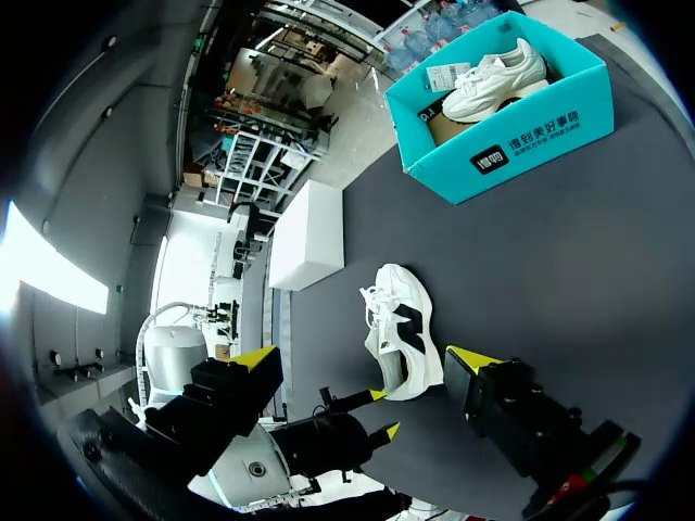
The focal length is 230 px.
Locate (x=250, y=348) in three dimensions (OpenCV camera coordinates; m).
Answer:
(-1.030, 0.742, 1.793)

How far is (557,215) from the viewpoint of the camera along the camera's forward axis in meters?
0.262

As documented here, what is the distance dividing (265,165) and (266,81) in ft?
7.545

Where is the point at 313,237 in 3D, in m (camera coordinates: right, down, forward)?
(-0.154, -0.092, 0.680)

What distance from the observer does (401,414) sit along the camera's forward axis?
0.444m

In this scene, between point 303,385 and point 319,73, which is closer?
point 303,385

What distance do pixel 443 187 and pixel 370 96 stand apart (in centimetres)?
298.7

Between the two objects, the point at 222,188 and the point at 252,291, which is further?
the point at 222,188

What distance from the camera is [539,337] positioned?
264 mm

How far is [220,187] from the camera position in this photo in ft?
12.484

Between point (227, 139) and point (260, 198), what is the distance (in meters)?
2.043

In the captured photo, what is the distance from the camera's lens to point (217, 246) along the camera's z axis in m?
3.583

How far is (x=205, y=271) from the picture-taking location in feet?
11.846

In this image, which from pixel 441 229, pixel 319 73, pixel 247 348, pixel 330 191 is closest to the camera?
pixel 441 229

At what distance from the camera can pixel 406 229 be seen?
0.538m

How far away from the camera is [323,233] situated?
2.323 ft

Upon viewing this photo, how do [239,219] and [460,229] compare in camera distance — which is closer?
[460,229]

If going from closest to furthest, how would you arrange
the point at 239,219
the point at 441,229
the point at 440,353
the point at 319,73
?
1. the point at 440,353
2. the point at 441,229
3. the point at 239,219
4. the point at 319,73

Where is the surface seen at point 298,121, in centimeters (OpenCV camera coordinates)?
(-104.4, -232.2, 297.8)

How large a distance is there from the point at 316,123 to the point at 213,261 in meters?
3.009

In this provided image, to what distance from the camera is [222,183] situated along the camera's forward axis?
12.298 feet

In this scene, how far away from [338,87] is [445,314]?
4.916 metres

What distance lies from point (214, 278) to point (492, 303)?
4.195m
